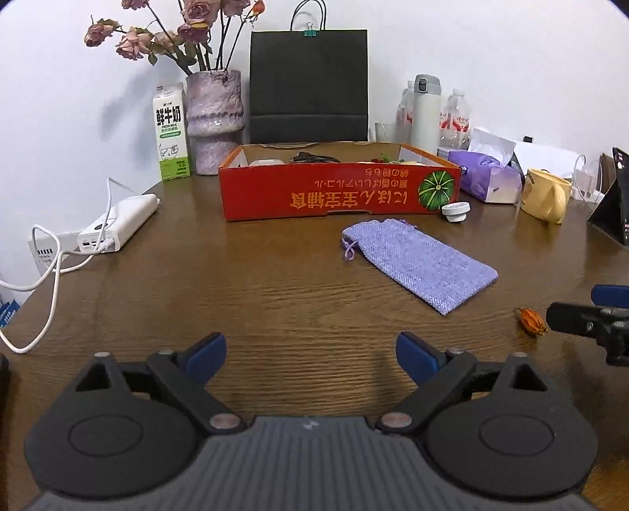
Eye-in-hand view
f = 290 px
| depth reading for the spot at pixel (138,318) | 20.5 centimeters |
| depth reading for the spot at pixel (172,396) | 6.9 centimeters |
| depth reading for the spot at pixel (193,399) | 6.7 centimeters |
